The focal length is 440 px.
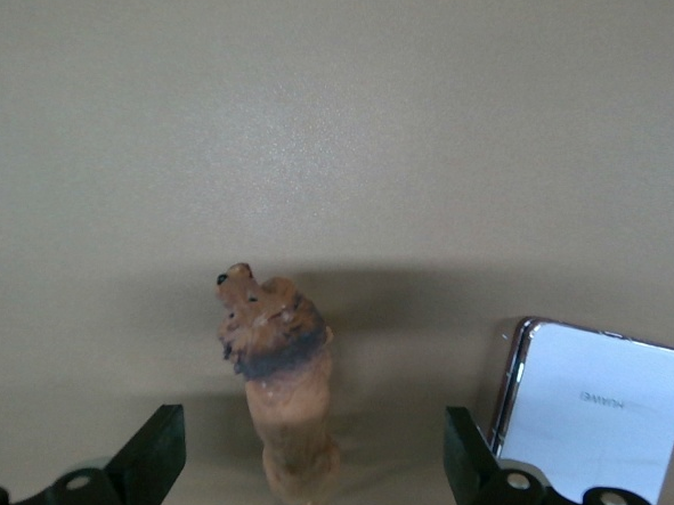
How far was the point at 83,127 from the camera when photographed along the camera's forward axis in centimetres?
19.7

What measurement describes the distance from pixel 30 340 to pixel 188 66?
0.144 m

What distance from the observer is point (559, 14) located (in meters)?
0.197

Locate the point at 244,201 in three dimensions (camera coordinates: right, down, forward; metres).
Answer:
(-0.042, -0.023, 0.201)

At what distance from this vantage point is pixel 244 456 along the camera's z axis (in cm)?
20.9

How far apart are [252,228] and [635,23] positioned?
19.9 cm

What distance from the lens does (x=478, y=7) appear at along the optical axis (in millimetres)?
196

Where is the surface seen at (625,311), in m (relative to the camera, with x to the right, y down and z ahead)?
(0.139, 0.028, 0.209)

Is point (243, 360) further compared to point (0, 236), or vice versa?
point (0, 236)

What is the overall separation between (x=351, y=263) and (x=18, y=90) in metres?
0.166

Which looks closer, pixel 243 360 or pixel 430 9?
pixel 243 360

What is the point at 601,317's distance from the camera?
0.209m

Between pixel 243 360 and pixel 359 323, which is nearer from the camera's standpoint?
pixel 243 360

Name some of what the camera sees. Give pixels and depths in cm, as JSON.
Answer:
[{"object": "lion statue", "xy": [277, 389], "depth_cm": 14.9}]

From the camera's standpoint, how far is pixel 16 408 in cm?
20.5

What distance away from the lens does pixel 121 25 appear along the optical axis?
0.194 m

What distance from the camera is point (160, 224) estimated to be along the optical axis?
20.1cm
